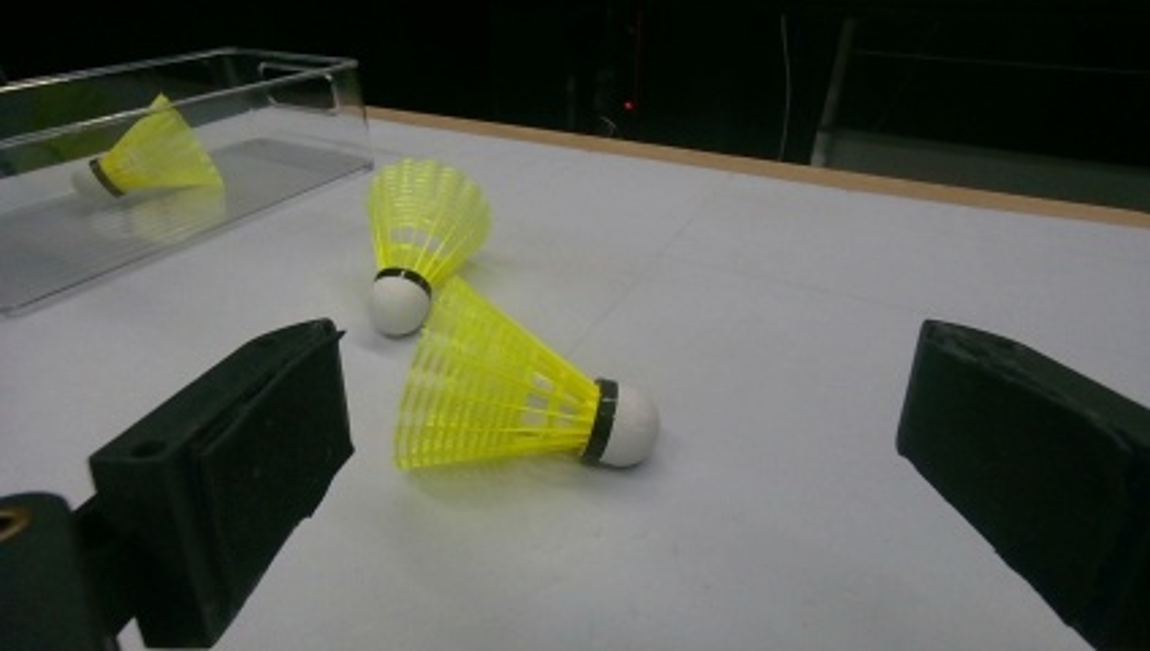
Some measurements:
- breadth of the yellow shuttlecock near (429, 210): 5.1 centimeters
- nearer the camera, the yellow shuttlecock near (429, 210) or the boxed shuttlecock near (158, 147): the yellow shuttlecock
